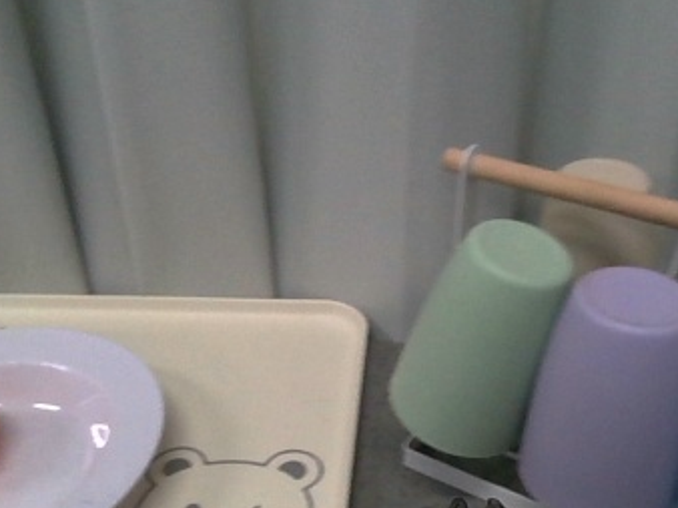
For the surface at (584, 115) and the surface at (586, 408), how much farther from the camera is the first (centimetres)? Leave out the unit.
18.8
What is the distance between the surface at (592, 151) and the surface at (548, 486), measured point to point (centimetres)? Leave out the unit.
25.0
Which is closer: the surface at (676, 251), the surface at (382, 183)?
surface at (676, 251)
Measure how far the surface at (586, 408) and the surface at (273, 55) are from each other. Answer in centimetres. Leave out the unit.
31.6
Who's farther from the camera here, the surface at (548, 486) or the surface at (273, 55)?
surface at (273, 55)
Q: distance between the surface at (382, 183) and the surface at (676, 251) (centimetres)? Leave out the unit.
20.1
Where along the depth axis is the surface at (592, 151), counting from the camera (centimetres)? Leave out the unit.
52.6
